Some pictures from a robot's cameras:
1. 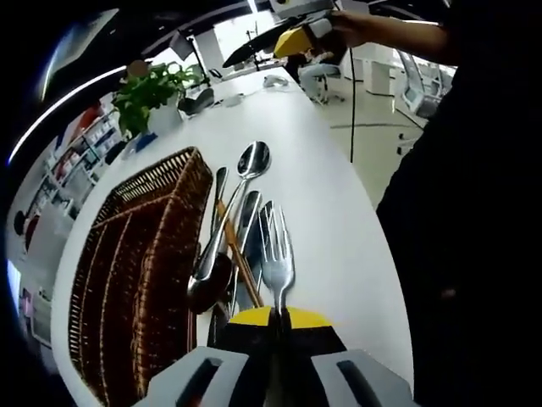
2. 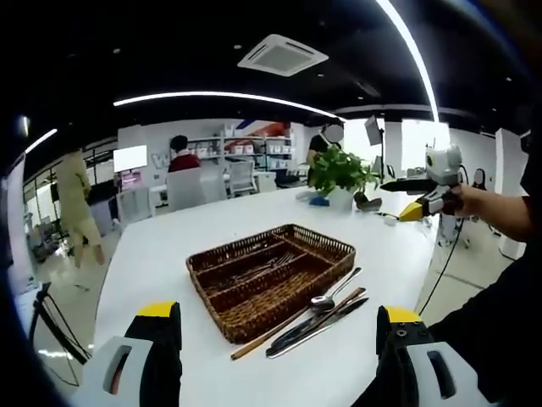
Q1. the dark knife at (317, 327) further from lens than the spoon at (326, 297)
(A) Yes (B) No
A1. B

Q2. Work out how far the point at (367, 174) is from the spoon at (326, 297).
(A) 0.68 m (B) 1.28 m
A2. A

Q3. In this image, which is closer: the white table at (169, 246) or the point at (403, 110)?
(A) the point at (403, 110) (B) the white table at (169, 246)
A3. B

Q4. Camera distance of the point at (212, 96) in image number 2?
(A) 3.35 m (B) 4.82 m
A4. A

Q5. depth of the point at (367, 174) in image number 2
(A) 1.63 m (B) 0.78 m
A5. B

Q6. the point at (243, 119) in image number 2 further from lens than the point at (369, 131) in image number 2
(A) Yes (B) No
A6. A

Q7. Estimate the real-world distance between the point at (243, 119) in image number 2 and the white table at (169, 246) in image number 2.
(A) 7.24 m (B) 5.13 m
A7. B

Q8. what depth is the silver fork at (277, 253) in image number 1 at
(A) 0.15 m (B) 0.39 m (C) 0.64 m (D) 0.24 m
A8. A

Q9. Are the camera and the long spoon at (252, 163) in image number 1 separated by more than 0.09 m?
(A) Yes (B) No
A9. A

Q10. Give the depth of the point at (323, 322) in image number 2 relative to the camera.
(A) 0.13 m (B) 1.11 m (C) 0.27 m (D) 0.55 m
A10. C

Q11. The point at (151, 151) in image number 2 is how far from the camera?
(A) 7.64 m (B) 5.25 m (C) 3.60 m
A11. C

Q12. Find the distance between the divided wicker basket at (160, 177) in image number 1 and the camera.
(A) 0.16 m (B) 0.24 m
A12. B

